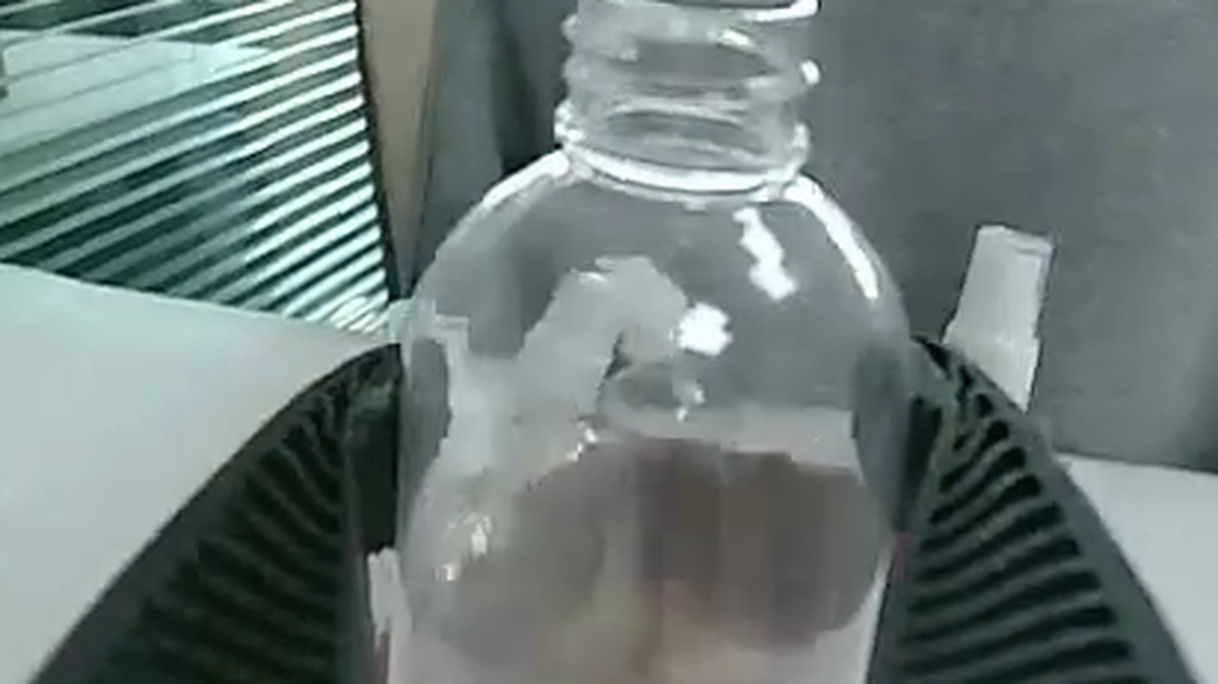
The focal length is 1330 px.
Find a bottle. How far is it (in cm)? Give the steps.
Pixel: (656, 342)
Opposite edges: (405, 434), (900, 456)
Span in pixels = √((900 - 405)² + (456 - 434)²) = 495 px
True span ≈ 4.6 cm
Distance from the camera = focal length · true span / span in pixels = 1330 · 4.6 / 495 = 12.4 cm
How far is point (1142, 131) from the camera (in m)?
0.458
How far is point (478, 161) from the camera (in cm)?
61.2
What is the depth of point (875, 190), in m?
0.505
